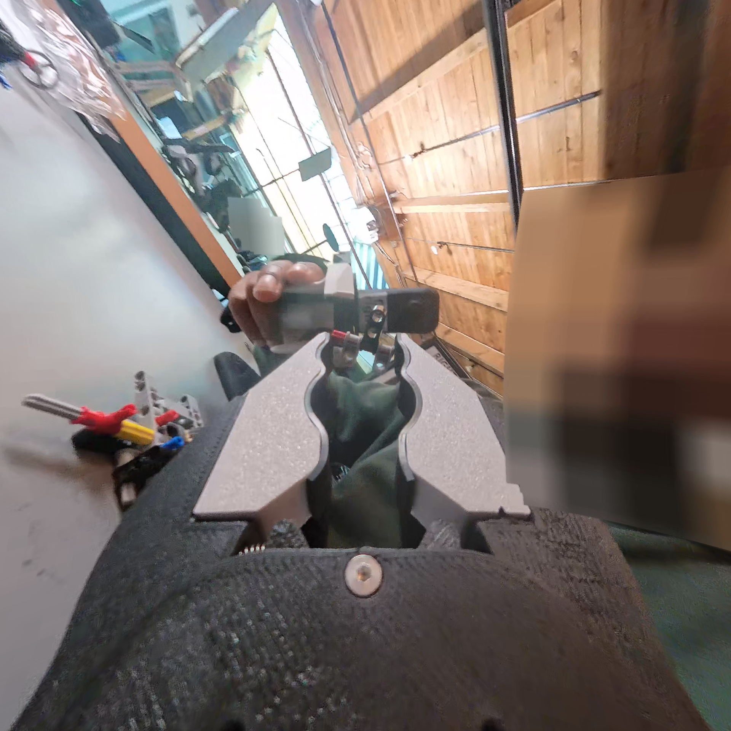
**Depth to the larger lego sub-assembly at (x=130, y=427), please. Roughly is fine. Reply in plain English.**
Somewhere near 5in.

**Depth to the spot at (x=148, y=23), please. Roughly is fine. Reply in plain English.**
Somewhere near 161in.

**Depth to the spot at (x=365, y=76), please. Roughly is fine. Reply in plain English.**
Somewhere near 162in.

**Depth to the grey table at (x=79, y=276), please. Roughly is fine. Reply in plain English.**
Somewhere near 8in.

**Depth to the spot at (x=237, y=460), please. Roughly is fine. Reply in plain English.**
Somewhere near 3in.

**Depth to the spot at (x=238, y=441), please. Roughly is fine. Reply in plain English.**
Somewhere near 3in.

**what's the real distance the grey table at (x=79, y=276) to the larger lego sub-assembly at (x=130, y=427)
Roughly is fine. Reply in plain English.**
Close to 5in.

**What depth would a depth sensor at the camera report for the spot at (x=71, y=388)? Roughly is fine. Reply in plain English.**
5in or so.

